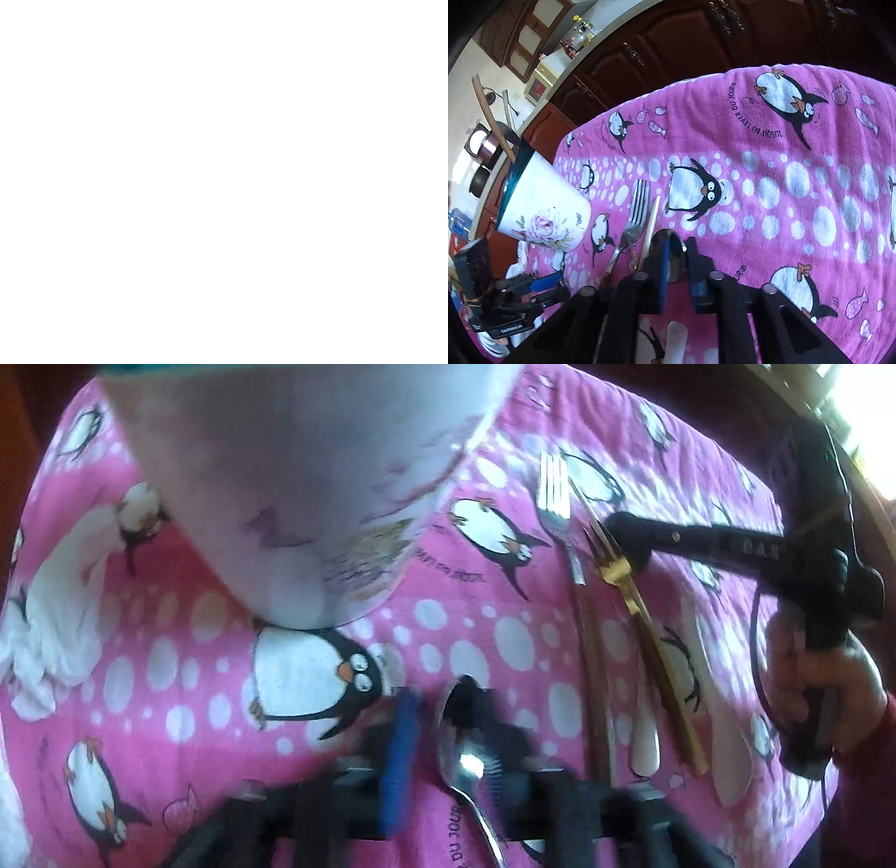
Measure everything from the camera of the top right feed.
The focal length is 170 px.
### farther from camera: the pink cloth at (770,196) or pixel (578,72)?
pixel (578,72)

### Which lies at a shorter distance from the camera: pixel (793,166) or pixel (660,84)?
pixel (793,166)

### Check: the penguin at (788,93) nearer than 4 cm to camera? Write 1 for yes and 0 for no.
0

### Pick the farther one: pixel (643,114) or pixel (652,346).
pixel (643,114)

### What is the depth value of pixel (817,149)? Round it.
8 cm

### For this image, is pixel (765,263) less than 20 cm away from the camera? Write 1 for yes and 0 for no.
1

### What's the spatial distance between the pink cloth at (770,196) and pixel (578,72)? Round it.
105 cm

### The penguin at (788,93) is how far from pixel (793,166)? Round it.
5 cm

